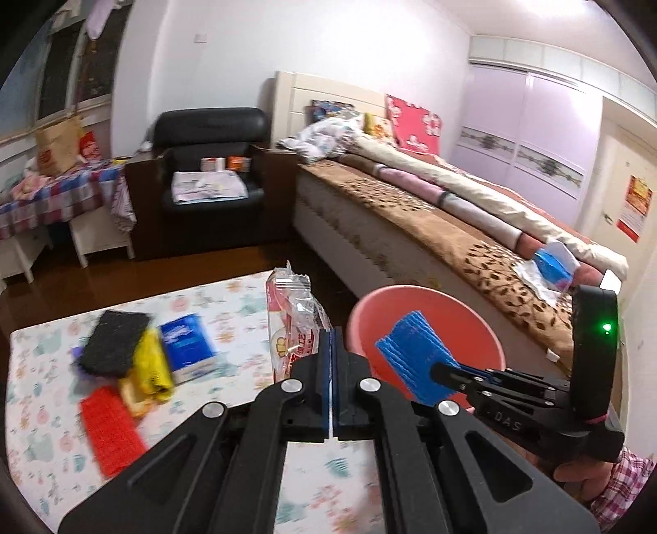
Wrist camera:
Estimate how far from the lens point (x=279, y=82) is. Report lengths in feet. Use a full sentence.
Relative to the camera, point (x=279, y=82) sits at a depth of 5 ft.
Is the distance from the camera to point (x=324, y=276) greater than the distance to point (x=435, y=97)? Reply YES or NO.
NO
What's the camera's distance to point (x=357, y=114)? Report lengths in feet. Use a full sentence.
Relative to the camera, point (x=357, y=114) sits at a depth of 5 ft.
